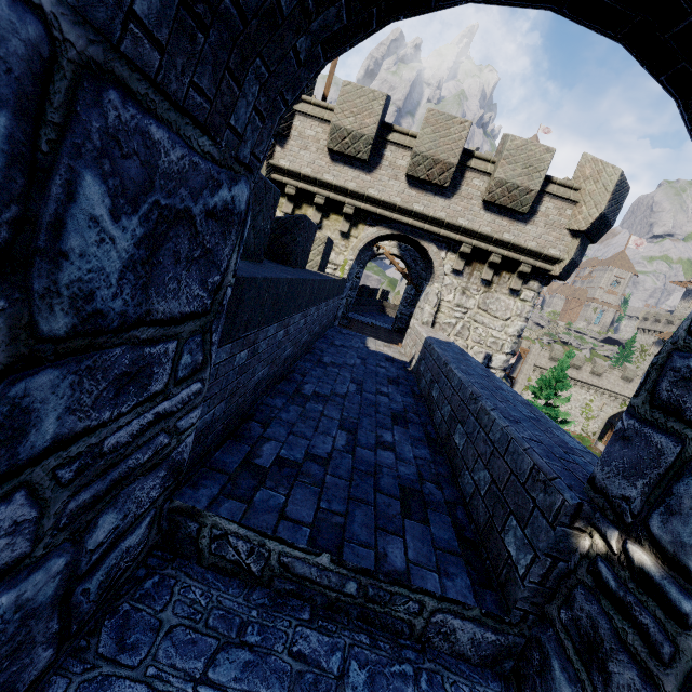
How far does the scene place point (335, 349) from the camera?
346 inches

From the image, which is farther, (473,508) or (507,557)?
(473,508)

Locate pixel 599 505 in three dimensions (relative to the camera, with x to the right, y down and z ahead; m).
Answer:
(1.67, 1.05, 2.28)

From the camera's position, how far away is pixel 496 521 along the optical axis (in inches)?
119

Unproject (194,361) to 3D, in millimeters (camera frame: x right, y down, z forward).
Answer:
(-949, 98, 2162)

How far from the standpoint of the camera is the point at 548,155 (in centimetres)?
989

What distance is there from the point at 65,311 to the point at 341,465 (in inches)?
121

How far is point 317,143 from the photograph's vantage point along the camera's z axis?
35.5ft

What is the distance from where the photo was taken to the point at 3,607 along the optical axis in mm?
1280

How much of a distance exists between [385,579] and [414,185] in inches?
426

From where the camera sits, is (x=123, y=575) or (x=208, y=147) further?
(x=123, y=575)

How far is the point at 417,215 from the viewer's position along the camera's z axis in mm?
10984

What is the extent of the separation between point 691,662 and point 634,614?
30 cm

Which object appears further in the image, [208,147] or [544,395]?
[544,395]

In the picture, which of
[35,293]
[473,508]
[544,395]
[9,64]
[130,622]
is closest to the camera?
[9,64]

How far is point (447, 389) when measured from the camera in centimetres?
569

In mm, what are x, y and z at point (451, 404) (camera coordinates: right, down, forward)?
(1594, 891, 5230)

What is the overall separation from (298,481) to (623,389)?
59.1 meters

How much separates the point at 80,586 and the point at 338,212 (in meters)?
11.4

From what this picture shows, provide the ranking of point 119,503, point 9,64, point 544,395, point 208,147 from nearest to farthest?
point 9,64, point 208,147, point 119,503, point 544,395

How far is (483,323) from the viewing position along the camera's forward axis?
11.9m

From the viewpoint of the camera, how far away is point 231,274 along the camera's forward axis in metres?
2.28

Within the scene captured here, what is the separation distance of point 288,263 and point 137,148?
17.6ft
